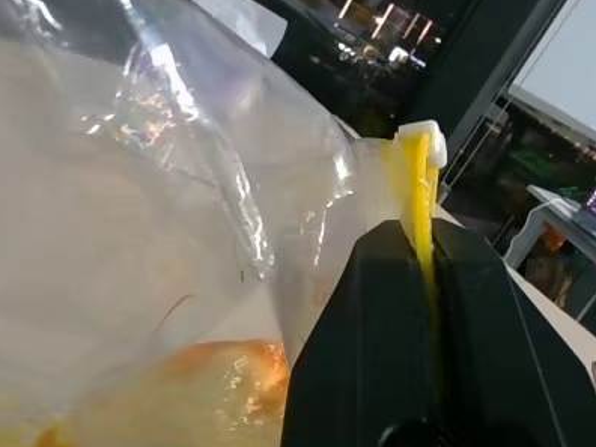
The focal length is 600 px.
So which is further, point [497, 355] or point [516, 48]?
A) point [497, 355]
B) point [516, 48]
B) point [516, 48]
Tell me how far into the scene point [449, 446] sits, measured from the camera.
A) 65 millimetres
B) 15 millimetres
C) 31 millimetres
D) 7 millimetres
A) 65 millimetres
i need the depth for point [444, 271]
A) 75 millimetres
B) 41 millimetres
A) 75 millimetres
What's the camera's distance to point [432, 158]?
A) 44 millimetres
B) 95 millimetres
B) 95 millimetres
Guess how far point [333, 309] is from the lens.
A) 26 millimetres
B) 15 millimetres
C) 73 millimetres
D) 43 millimetres
C) 73 millimetres
